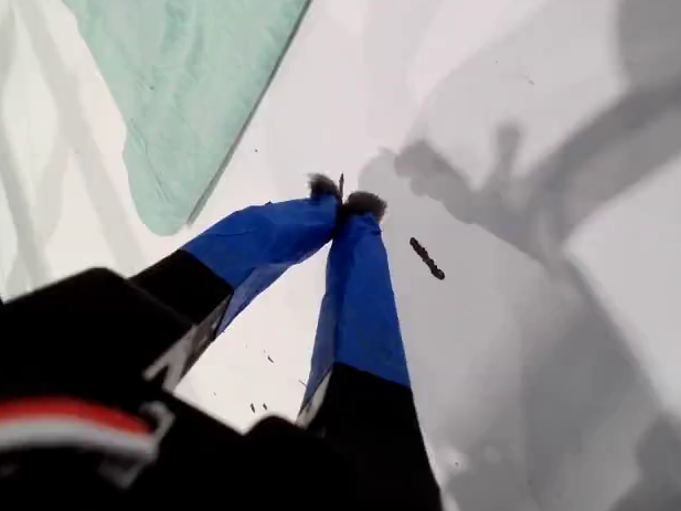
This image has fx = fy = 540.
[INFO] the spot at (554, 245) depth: 175mm
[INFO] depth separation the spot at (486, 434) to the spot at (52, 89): 230mm
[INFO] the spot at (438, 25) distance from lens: 193mm
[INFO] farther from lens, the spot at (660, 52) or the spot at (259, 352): the spot at (259, 352)
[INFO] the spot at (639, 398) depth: 163mm
